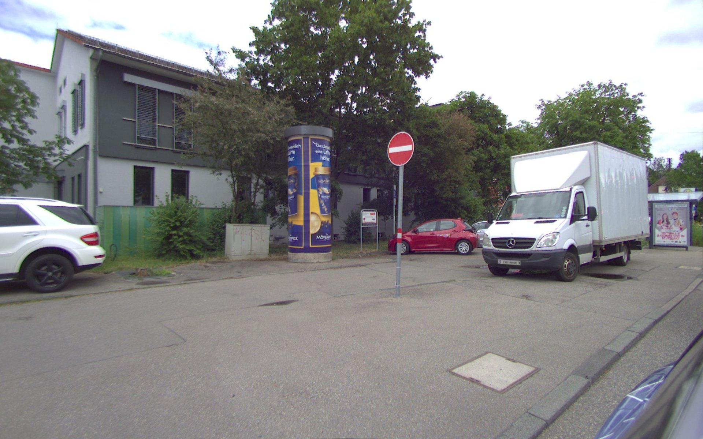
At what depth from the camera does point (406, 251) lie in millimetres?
15478

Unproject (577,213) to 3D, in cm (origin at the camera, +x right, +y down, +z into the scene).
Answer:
(546, -4, 859)

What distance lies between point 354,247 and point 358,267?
22.1 feet

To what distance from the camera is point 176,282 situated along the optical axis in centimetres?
823

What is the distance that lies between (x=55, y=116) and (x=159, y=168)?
9915 mm

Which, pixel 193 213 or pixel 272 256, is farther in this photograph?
pixel 272 256

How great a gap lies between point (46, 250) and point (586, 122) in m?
47.6

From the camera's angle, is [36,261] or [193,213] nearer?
[36,261]

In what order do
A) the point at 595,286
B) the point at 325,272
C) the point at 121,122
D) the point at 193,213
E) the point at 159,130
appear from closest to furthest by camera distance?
1. the point at 595,286
2. the point at 325,272
3. the point at 193,213
4. the point at 121,122
5. the point at 159,130

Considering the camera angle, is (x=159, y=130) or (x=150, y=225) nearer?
(x=150, y=225)

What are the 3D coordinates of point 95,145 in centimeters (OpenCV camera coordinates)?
(-973, -261, 1408)

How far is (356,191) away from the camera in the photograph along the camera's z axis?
24664mm

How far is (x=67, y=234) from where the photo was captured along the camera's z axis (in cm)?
726

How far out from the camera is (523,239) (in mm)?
8386

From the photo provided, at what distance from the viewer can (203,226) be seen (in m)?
14.1

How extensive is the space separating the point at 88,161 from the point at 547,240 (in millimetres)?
15764

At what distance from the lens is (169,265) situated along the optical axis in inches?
414

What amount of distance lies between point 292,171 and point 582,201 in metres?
8.27

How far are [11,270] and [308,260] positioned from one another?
6794mm

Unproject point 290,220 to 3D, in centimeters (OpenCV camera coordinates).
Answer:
(-182, 16, 1166)

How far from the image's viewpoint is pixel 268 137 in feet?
36.9

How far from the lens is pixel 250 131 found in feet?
36.0

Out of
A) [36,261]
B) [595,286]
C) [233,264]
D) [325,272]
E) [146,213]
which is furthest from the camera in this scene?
[146,213]
